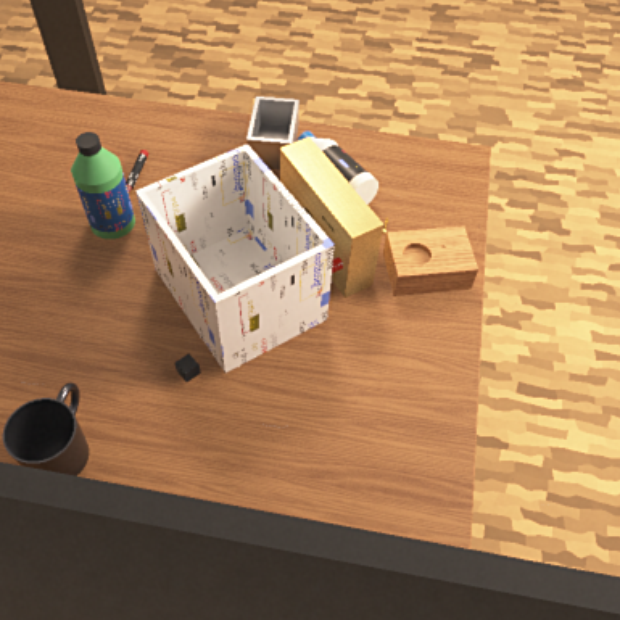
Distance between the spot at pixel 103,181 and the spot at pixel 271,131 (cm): 32.5cm
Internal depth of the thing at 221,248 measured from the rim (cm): 14.3cm
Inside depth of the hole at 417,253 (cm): 1.0cm
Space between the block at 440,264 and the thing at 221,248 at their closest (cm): 10.1cm
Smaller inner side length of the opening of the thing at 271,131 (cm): 5.6cm
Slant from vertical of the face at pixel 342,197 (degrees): 90 deg
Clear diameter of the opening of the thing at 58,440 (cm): 7.5cm
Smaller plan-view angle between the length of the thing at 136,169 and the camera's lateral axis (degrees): 79 deg
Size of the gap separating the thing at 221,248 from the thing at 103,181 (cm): 8.2cm
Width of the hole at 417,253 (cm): 3.9cm
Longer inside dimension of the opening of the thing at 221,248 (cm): 18.2cm
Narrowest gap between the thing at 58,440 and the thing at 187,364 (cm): 11.9cm
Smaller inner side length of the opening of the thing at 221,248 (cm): 14.1cm
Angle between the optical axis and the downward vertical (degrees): 36 deg
